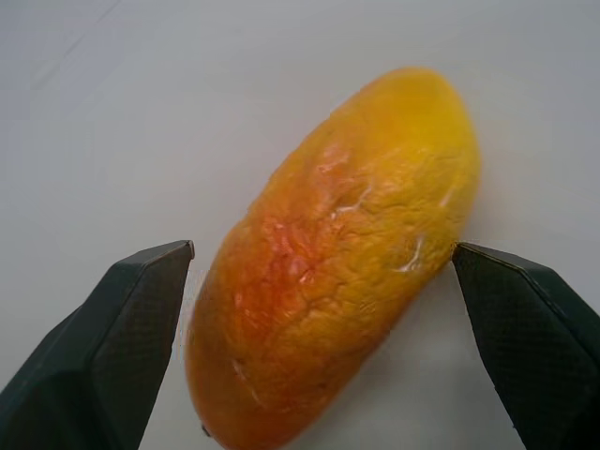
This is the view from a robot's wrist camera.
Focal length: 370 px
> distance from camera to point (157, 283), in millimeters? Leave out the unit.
73
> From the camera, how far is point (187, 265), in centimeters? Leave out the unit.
8.7
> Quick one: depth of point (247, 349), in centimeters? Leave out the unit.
7.7
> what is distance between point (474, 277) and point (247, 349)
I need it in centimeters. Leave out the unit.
5.2
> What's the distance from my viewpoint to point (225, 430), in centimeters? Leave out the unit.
8.1
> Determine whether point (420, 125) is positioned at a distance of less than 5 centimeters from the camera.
no
